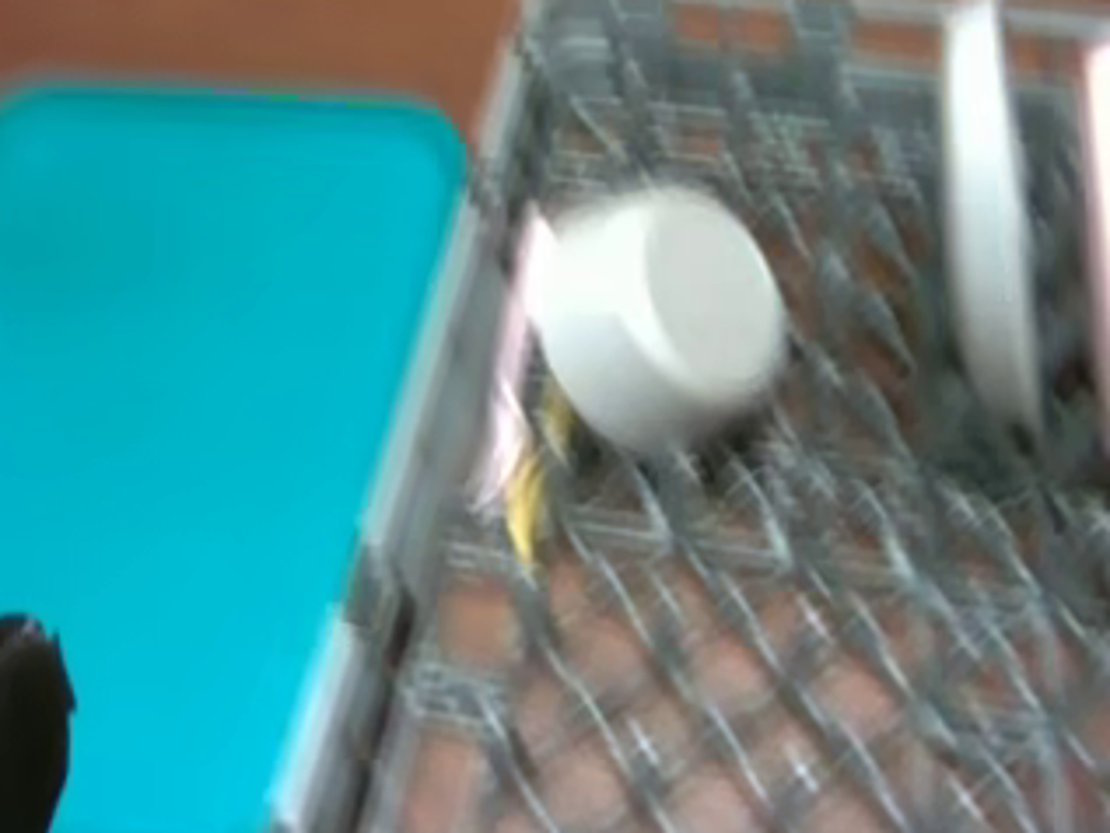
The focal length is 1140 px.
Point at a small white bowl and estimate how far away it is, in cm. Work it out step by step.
Position in the image: (656, 306)
Opposite edges: (619, 197), (699, 439)
Span in pixels = sqrt((699 - 619)**2 + (439 - 197)**2) = 255 px
Real span ~ 10.6 cm
Depth = focal length * real span / span in pixels = 1140 * 10.6 / 255 = 47.4 cm
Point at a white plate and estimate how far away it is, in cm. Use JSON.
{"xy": [982, 159], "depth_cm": 39.4}
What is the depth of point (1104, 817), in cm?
43.4
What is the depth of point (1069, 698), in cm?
45.9
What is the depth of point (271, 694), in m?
0.48
